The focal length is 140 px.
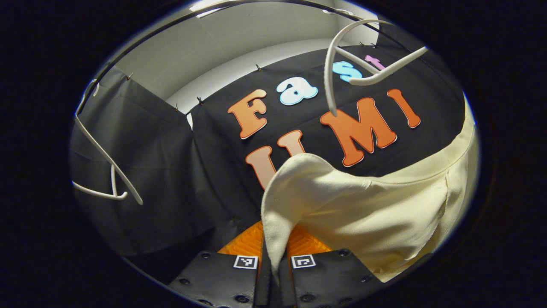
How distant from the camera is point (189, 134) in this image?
0.900 m

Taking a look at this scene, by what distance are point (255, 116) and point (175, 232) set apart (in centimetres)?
82.1

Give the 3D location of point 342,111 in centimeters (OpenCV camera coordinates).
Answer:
(34.2, -24.8, 58.0)

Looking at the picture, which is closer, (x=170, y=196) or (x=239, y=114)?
(x=170, y=196)

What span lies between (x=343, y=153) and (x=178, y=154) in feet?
3.013

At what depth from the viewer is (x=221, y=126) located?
82.8 centimetres

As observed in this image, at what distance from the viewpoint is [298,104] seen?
0.679 m

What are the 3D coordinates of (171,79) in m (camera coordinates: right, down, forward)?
(-1.169, -0.990, 0.992)

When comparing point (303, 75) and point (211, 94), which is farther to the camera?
point (211, 94)

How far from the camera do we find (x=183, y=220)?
50.3 centimetres

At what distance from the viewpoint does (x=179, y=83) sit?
1.121 metres

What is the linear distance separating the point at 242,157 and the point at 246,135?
13.9 centimetres

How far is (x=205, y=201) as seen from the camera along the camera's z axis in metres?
0.688

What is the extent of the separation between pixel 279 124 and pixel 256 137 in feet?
0.483

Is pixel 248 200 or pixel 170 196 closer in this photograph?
pixel 170 196

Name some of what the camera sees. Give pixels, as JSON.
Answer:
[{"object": "cream garment", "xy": [376, 214]}, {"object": "white hanger", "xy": [329, 73]}]

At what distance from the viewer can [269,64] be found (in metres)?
0.829

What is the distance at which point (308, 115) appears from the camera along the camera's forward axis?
2.103 ft
